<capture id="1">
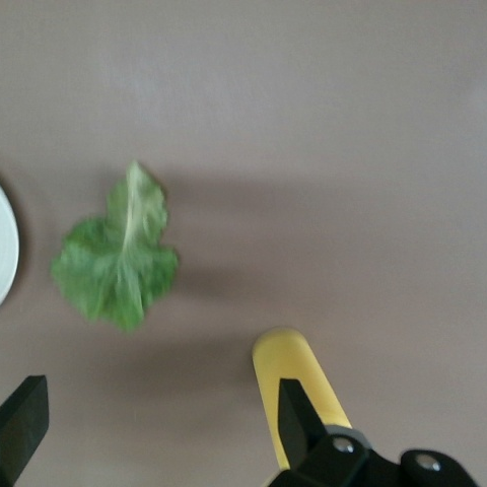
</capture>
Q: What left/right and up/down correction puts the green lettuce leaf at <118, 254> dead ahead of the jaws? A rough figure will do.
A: Left by 6 cm, up by 2 cm
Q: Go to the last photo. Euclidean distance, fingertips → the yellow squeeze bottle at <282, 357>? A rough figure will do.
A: Approx. 25 cm
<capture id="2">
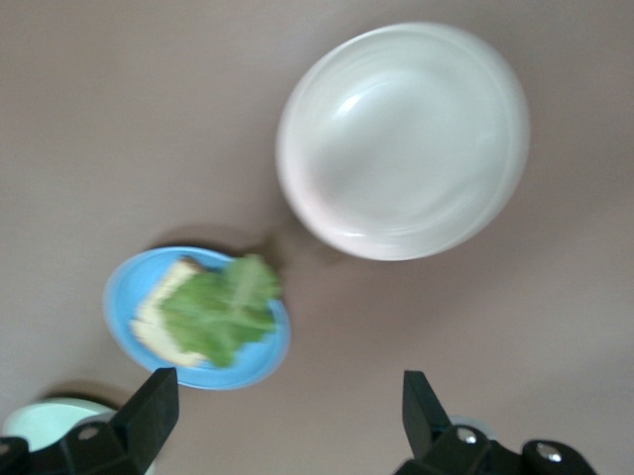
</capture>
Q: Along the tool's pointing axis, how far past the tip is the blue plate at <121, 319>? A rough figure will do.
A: Approx. 26 cm
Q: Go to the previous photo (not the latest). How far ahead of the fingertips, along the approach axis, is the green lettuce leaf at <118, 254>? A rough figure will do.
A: Approx. 24 cm
